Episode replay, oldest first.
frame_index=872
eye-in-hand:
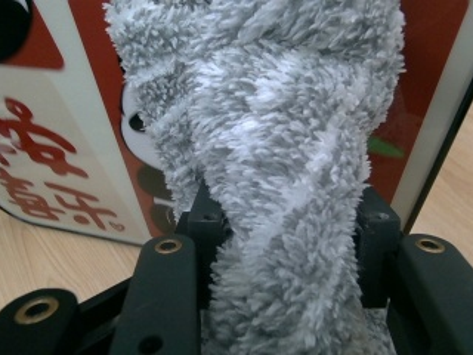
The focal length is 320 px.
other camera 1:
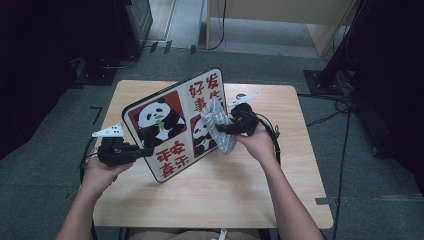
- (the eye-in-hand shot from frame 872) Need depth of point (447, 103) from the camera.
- Point (447, 103) has a depth from the camera of 10.8 centimetres.
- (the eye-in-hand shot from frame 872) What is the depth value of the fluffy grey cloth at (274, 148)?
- The fluffy grey cloth at (274, 148) is at a depth of 7.3 centimetres.
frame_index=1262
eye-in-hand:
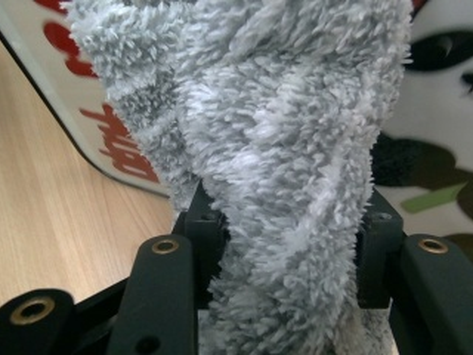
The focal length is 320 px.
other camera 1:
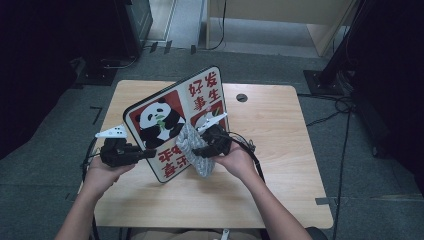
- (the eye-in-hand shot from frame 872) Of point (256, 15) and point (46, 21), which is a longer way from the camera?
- Of point (256, 15) and point (46, 21), the more remote from the camera is point (46, 21).
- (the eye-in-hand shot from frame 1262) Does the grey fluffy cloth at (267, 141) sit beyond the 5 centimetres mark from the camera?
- yep
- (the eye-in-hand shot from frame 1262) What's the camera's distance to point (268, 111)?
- The camera is separated from point (268, 111) by 7.4 centimetres.
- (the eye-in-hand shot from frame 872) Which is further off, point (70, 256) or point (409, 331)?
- Looking at point (70, 256) and point (409, 331), the one further back is point (70, 256).
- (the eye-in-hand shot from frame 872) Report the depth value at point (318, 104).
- Along the camera's viewing axis, point (318, 104) is 7.4 centimetres out.
